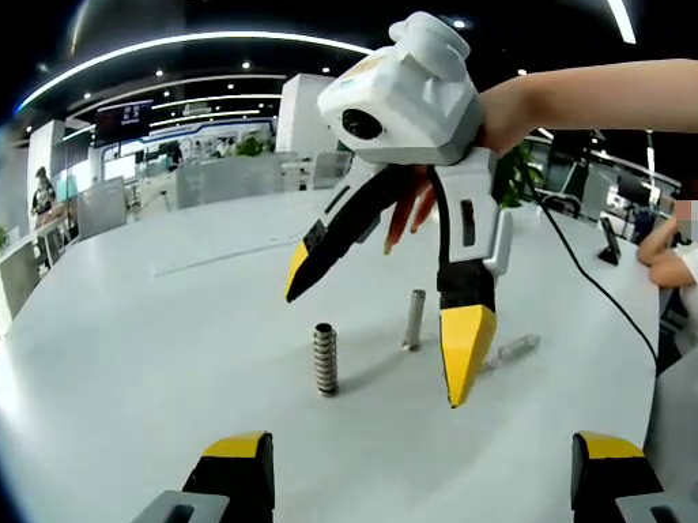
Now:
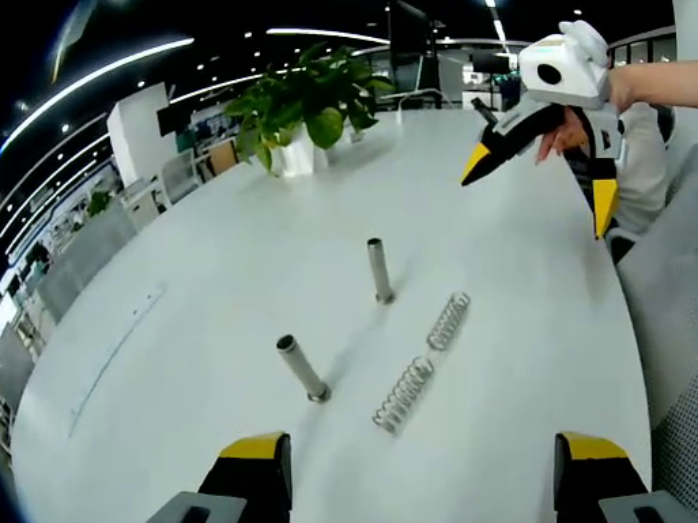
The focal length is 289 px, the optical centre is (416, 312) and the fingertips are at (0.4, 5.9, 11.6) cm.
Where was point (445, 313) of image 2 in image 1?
[516, 343]
